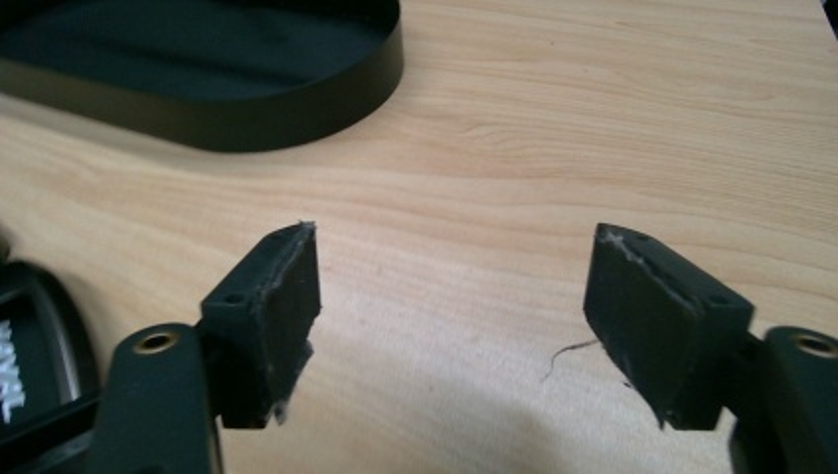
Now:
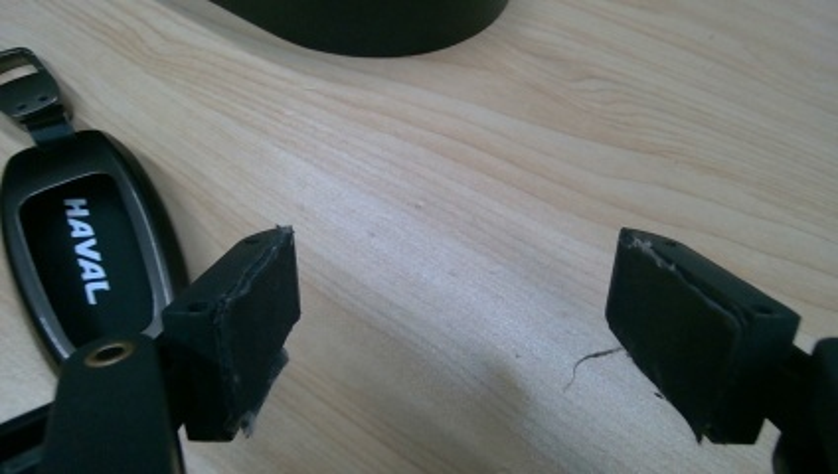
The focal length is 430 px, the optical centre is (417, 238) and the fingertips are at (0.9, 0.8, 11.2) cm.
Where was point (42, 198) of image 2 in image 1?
out of view
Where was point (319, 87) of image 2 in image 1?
[233, 184]
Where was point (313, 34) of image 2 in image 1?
[228, 139]
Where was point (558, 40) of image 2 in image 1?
[447, 101]
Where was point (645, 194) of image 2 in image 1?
[541, 213]
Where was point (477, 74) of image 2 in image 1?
[376, 143]
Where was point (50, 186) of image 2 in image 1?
out of view
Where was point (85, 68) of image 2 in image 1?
[25, 210]
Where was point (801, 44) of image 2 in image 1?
[666, 60]
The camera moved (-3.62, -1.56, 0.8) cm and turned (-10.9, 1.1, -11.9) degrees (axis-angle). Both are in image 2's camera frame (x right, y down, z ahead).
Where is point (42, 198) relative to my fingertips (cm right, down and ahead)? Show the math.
Same point in image 1: out of view, so can't triangulate
Depth by eye ≈ 12.6 cm
Right of the camera = (x - centre x) × depth / focal length = (42 - 417) × 12.6 / 430 = -11.0 cm
Down from the camera = (y - centre y) × depth / focal length = (198 - 238) × 12.6 / 430 = -1.2 cm
From the fingertips = (right, down, depth) - fingertips = (-11.0, -1.2, 12.6) - (0.9, 0.8, 11.2) = (-11.9, -2.0, 1.4) cm
Between the fingers? no
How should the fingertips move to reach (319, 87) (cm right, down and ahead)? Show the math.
Same point in image 1: (233, 184)
Lens distortion: small
With the camera's turn undone = (233, 184) rotated by (10.9, -1.1, 11.9) degrees = (238, 57)
Parallax in x = 238 - 319 = -81 px
Pixels from centre = 238 - 417 = -179 px
Depth = (focal length × move right - pixels from centre × move ahead) / parallax = (430 × (-3.62) - (-179) × 0.8) / (-81) = (-1556.6 - (-143.2)) / (-81) = -1413.4 / (-81) = 17.4 cm
Right of the camera = (x - centre x) × depth / focal length = (319 - 417) × 17.4 / 430 = -4.0 cm
Down from the camera = (y - centre y) × depth / focal length = (87 - 238) × 17.4 / 430 = -6.1 cm
From the fingertips = (right, down, depth) - fingertips = (-4.0, -6.1, 17.4) - (0.9, 0.8, 11.2) = (-4.9, -6.9, 6.2) cm
Between the fingers? no
